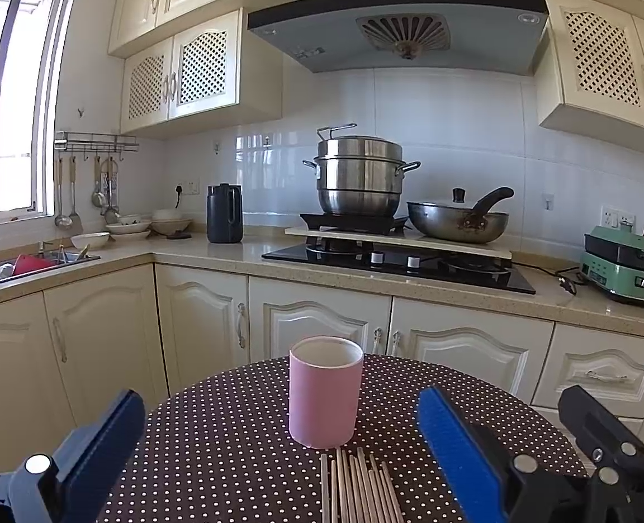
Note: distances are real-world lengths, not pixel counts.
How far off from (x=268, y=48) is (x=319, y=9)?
1.825ft

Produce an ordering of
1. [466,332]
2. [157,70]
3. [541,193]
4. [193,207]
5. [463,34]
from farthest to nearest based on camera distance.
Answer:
[193,207]
[157,70]
[541,193]
[463,34]
[466,332]

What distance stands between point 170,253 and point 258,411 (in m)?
0.824

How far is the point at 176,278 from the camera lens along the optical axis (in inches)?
42.04

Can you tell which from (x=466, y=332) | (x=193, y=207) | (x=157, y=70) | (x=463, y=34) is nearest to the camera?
(x=466, y=332)

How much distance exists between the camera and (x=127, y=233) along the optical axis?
54.01 inches

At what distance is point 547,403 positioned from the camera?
2.211 feet

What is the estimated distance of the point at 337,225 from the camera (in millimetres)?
999

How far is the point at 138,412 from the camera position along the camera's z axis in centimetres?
9.4

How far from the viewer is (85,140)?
4.131 ft

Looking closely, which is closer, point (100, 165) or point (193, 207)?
point (100, 165)

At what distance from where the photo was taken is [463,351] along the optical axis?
0.752 meters

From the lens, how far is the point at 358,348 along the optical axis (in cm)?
38.3

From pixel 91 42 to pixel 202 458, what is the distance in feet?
6.075

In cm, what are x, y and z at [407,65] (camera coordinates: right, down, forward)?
(36.0, -78.6, 119.4)

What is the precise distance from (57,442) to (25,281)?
517 mm

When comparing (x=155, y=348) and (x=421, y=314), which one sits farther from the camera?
(x=155, y=348)

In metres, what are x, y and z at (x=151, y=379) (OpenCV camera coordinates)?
(-0.628, 0.433, 1.108)

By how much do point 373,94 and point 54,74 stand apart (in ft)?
4.693

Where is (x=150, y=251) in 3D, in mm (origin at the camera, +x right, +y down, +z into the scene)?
(-601, -46, 1112)

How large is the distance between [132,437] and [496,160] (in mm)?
1354

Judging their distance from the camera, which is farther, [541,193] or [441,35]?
[541,193]

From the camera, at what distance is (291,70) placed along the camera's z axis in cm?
138.5
